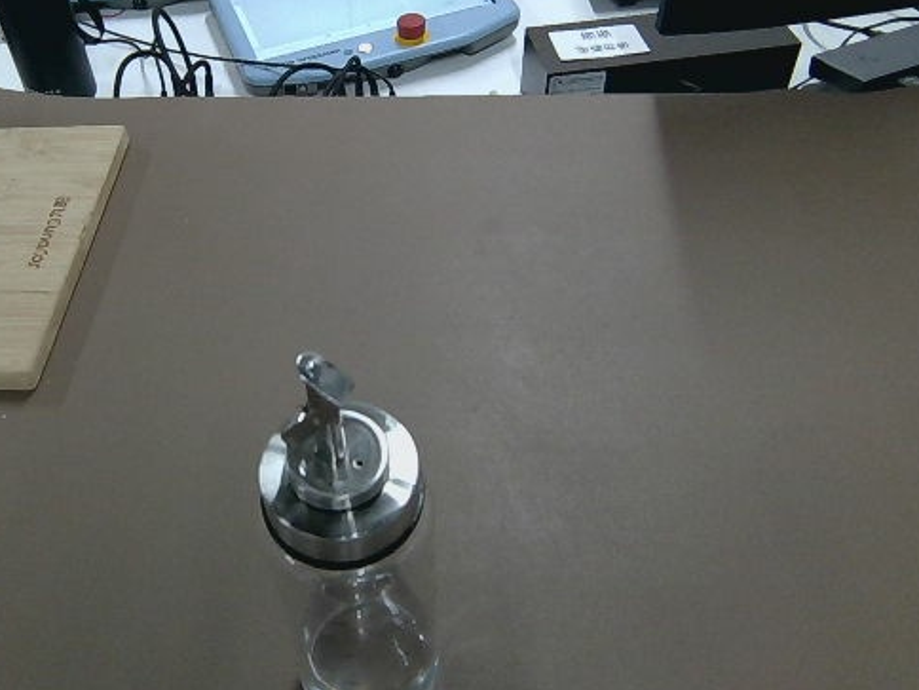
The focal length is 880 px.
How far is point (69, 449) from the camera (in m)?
0.480
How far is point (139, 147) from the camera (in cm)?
66.5
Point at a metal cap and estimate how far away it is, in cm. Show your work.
Pixel: (342, 479)
Endpoints: (312, 563), (370, 405)
Apparent size = sqrt((370 - 312)^2 + (563 - 405)^2) = 168 px
Real size: about 5.3 cm
Distance from the camera = focal length * real size / apparent size = 880 * 5.3 / 168 = 27.8 cm
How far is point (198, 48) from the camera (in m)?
0.953
